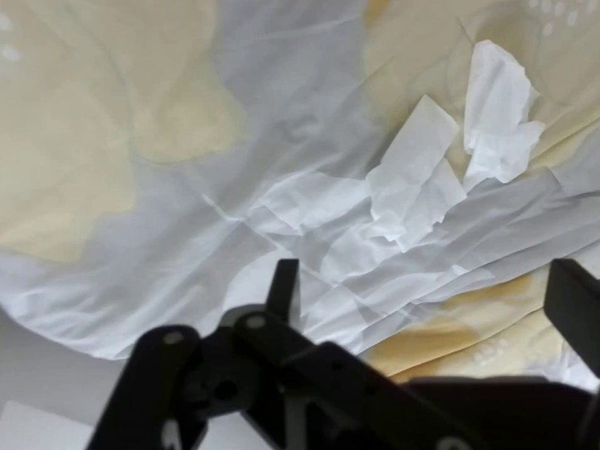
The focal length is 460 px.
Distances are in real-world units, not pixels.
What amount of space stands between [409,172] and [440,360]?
33.7 centimetres

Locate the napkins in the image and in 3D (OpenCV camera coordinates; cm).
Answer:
(409,179), at (12.9, -5.4, 53.3)

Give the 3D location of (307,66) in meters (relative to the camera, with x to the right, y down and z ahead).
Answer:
(0.008, -0.152, 0.441)

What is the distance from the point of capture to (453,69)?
18.85 inches

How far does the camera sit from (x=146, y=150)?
448 mm

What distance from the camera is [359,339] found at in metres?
0.643

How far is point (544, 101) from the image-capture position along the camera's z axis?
1.725ft

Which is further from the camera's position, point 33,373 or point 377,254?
point 33,373

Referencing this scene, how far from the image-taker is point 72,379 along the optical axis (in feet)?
3.109

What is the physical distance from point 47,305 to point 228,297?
0.614 feet

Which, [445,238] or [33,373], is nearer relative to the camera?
[445,238]

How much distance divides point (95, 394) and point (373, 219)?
2.352ft

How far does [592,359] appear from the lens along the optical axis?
12.4 cm

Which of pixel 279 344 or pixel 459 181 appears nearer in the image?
pixel 279 344

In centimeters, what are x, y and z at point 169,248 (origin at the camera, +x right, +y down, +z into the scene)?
(-14.1, 2.5, 51.0)

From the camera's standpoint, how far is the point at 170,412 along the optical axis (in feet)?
0.287

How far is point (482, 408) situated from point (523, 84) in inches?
17.74

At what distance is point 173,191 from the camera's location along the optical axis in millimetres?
479
